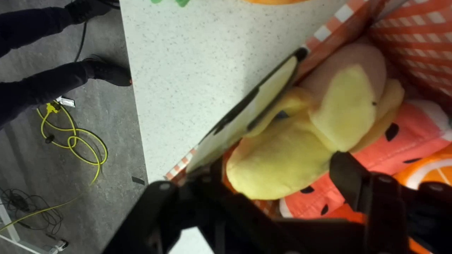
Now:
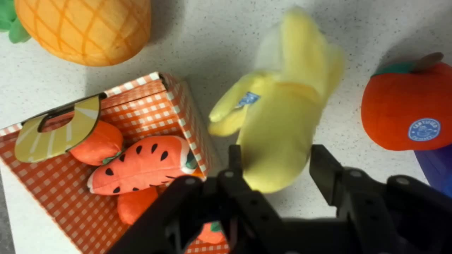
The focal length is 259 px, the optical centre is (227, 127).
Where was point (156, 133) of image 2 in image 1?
hidden
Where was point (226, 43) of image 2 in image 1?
out of view
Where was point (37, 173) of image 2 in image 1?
hidden
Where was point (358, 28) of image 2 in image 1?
out of view
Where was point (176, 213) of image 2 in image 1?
on the gripper
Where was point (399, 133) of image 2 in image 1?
out of view
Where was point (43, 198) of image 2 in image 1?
hidden
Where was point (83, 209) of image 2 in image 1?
hidden
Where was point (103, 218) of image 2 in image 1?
hidden
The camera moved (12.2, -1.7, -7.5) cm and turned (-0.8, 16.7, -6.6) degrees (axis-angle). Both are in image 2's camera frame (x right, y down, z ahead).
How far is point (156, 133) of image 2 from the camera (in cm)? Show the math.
Match in image 1: hidden, so can't triangulate
Estimated depth: about 30.3 cm
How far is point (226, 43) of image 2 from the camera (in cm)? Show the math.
Match in image 1: out of view, so can't triangulate
Estimated depth: about 25.4 cm
